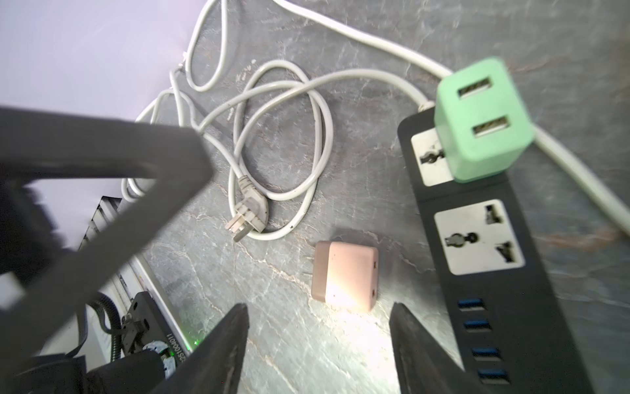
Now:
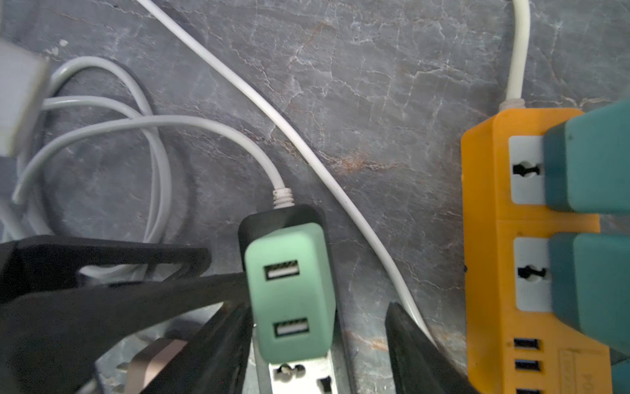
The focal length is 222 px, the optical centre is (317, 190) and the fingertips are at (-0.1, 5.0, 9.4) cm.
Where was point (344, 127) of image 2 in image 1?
[481, 46]
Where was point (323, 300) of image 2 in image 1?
[519, 104]
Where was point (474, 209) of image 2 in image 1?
out of view
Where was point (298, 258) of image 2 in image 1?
[491, 74]
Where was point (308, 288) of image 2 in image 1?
[504, 92]
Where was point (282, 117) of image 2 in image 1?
[416, 54]
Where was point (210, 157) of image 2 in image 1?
[356, 103]
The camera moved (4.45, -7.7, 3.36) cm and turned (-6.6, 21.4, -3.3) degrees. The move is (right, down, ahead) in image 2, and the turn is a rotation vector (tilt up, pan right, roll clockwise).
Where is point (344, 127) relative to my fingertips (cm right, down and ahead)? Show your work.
Same point in image 1: (481, 46)
Lens distortion: small
With the camera's turn undone = (481, 46) rotated by (6.6, -21.4, 3.3) degrees = (391, 45)
Disparity in y = 45 - 127 = -82 px
Pixels from centre = 45 - 190 = -145 px
Depth = (focal length * move down - pixels from centre * move ahead) / disparity = (222 * (-7.7) - (-145) * 3.36) / (-82) = (-1709.4 - (-487.2)) / (-82) = -1222.2 / (-82) = 14.9 cm
Right of the camera ~ 1.8 cm
Down from the camera ~ -3.9 cm
From the fingertips = (right, down, depth) - fingertips = (1.8, -3.9, 14.9) - (-0.1, 5.0, 9.4) = (1.9, -8.9, 5.5) cm
If I closed now, would that point be between the fingertips? no
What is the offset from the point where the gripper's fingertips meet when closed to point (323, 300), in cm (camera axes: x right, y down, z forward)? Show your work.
Same point in image 1: (519, 104)
Lens distortion: small
With the camera's turn undone = (519, 104) rotated by (6.6, -21.4, 3.3) degrees = (411, 103)
Disparity in y = 103 - 300 = -197 px
Pixels from centre = 103 - 190 = -87 px
Depth = (focal length * move down - pixels from centre * move ahead) / disparity = (222 * (-7.7) - (-87) * 3.36) / (-197) = (-1709.4 - (-292.32)) / (-197) = -1417.08 / (-197) = 7.2 cm
Right of the camera ~ 0.2 cm
Down from the camera ~ 3.4 cm
From the fingertips = (right, down, depth) - fingertips = (0.2, 3.4, 7.2) - (-0.1, 5.0, 9.4) = (0.3, -1.6, -2.2) cm
If I closed now, would that point be between the fingertips? no
